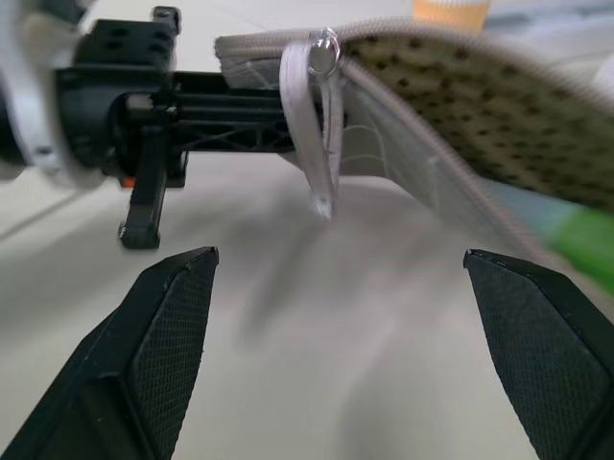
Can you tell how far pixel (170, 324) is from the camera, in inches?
Roughly 2.7 in
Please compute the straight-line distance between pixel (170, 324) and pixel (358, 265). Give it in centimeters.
Roughly 13.9 cm
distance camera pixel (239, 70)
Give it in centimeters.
Roughly 14.9 cm
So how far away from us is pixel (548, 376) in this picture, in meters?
Roughly 0.068 m
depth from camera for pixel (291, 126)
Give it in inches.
Roughly 5.0 in
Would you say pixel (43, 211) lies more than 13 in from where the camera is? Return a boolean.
False
